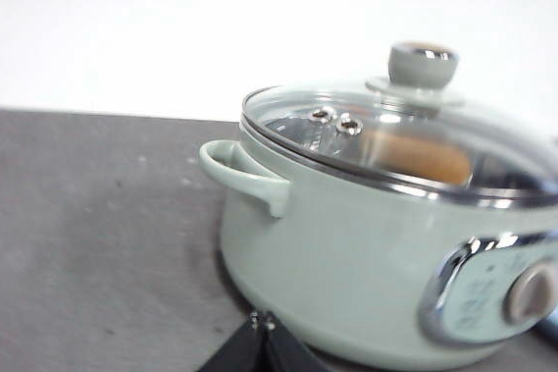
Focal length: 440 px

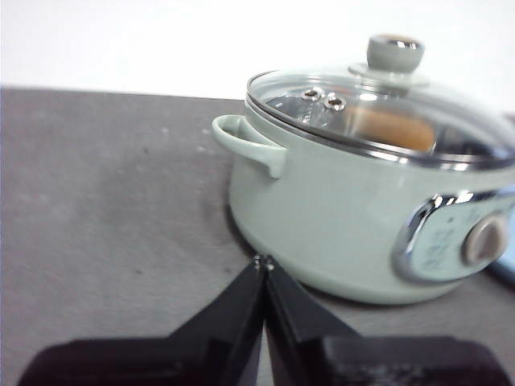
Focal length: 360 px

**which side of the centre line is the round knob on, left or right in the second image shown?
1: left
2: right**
2

